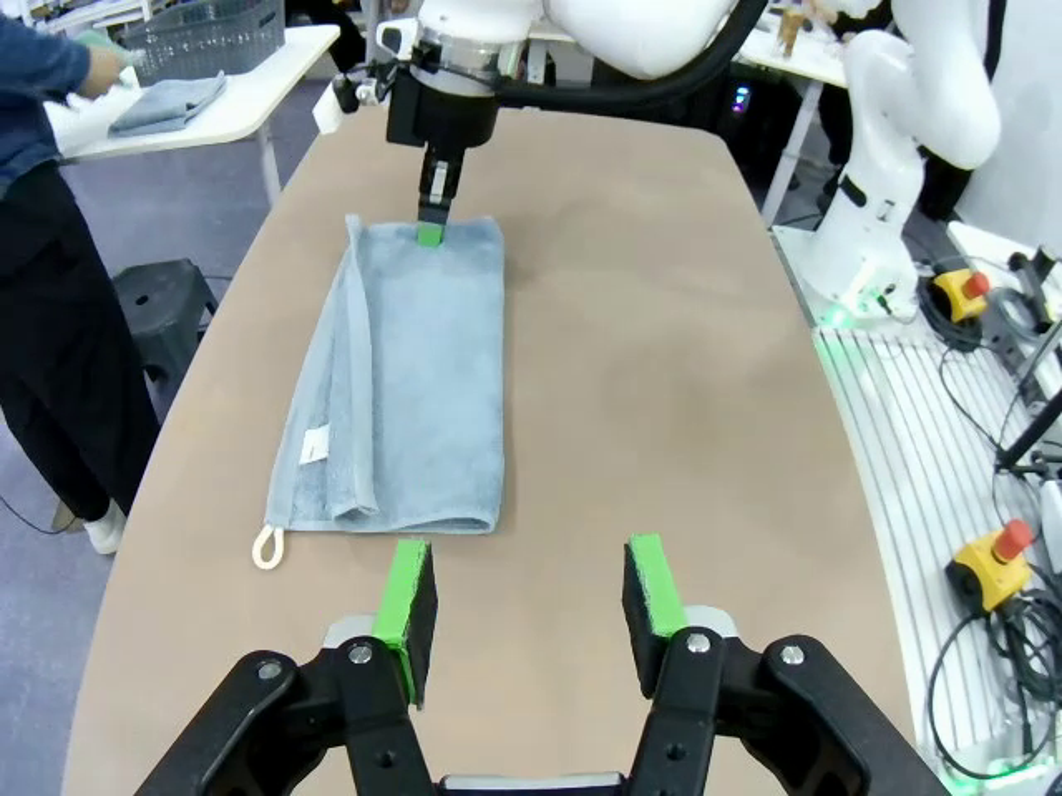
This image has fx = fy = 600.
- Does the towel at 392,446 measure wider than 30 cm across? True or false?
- False.
